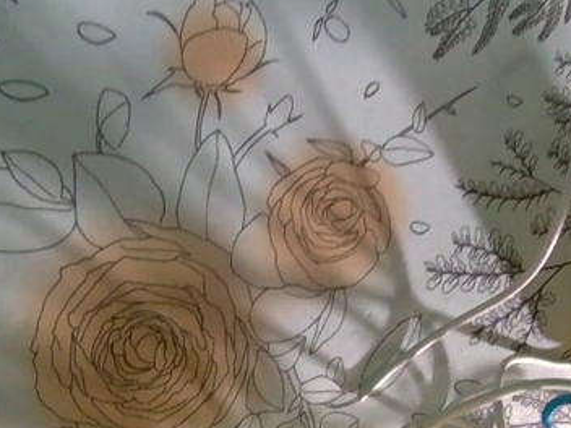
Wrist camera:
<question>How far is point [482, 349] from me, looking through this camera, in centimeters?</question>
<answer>13.6</answer>
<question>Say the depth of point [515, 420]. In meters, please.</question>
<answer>0.138</answer>
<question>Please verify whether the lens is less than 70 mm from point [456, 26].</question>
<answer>No.</answer>
